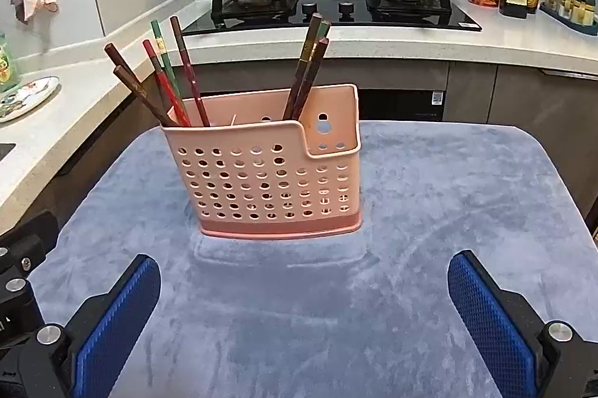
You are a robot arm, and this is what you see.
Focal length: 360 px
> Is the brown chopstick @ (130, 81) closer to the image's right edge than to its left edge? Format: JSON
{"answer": "no"}
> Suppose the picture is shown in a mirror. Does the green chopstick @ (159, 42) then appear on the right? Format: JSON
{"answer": "yes"}
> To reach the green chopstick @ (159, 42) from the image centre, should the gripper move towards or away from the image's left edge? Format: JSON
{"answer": "towards"}
